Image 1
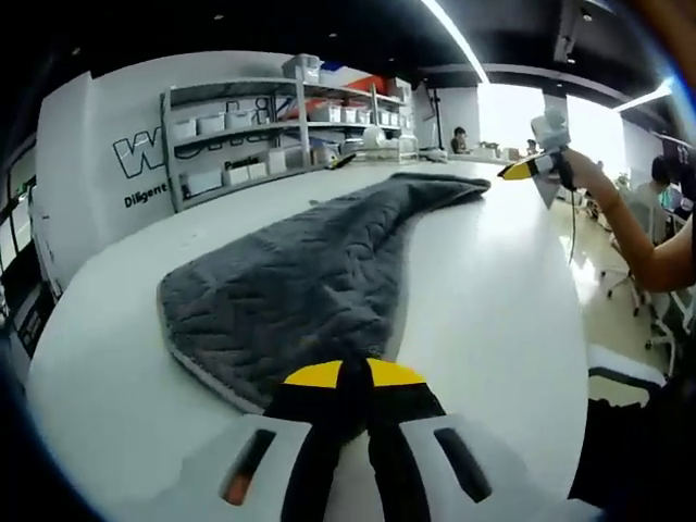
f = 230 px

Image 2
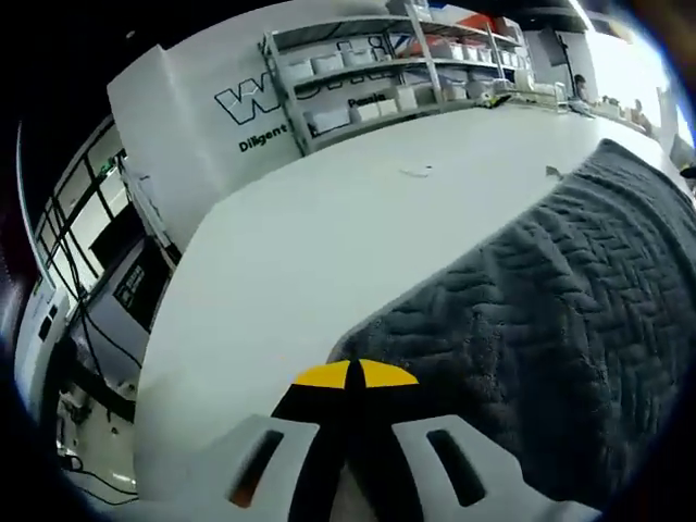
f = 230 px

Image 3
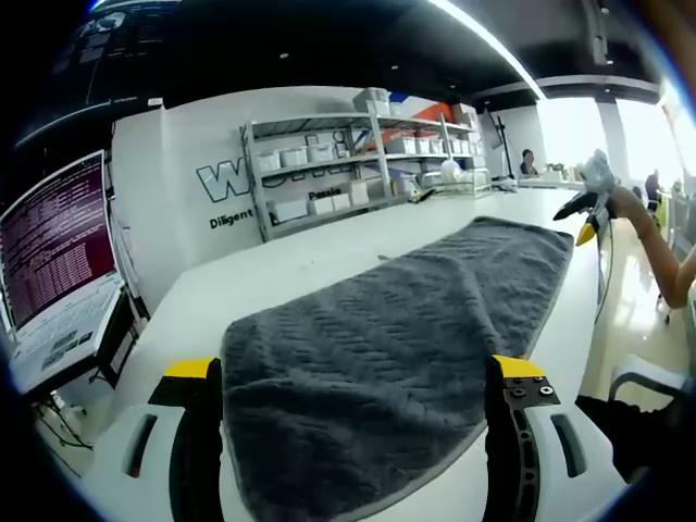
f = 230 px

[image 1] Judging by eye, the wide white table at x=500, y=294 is 16.4 cm from the camera.
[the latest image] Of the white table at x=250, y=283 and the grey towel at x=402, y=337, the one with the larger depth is the white table.
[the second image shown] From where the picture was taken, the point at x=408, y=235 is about 20.7 cm away.
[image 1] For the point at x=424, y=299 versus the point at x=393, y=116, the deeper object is the point at x=393, y=116.
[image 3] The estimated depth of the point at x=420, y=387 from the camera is 16.6 cm.
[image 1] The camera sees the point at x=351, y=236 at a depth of 24.2 cm.
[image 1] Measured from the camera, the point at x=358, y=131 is 375.1 cm away.
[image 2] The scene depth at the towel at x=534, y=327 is 8.6 cm.
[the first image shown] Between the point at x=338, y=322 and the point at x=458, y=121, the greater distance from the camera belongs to the point at x=458, y=121.
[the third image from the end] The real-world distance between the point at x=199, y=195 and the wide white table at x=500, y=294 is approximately 246.6 cm.
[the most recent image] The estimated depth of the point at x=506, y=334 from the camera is 19.4 cm.
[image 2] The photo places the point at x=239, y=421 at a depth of 10.9 cm.
